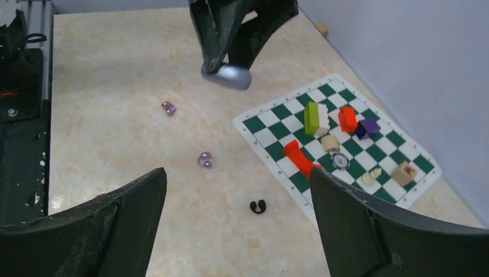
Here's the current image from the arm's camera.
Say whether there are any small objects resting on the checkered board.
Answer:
Yes, there are several.
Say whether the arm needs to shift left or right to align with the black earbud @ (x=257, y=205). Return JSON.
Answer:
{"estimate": "right"}
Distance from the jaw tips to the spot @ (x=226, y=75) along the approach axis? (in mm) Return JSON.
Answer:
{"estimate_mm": 160}
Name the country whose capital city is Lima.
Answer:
Peru
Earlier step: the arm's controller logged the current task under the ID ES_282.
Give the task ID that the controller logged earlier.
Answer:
The controller logged the task ID ES_282.
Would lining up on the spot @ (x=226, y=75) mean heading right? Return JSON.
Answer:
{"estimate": false}
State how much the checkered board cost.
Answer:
The photo doesn't show what the board cost, so I can't tell.
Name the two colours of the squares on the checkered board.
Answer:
Dark green and white
